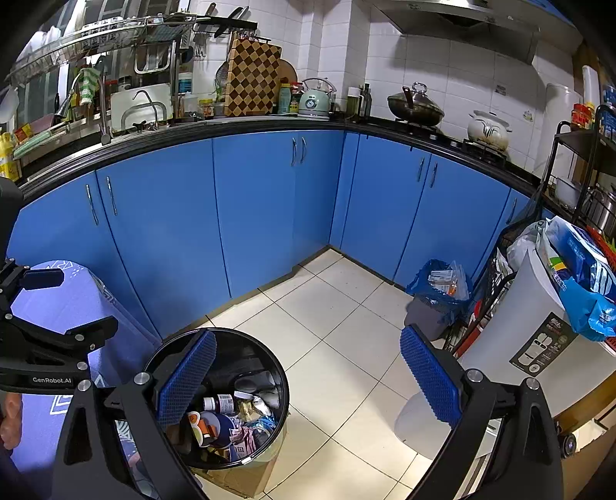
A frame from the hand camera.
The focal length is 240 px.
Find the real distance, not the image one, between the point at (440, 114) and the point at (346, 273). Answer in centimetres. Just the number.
104.6
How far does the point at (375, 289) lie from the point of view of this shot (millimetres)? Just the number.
1254
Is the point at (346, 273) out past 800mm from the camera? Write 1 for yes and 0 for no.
1
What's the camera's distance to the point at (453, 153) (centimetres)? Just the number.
75.7
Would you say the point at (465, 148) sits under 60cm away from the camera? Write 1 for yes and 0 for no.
0
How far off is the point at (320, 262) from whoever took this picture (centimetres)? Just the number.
140.0
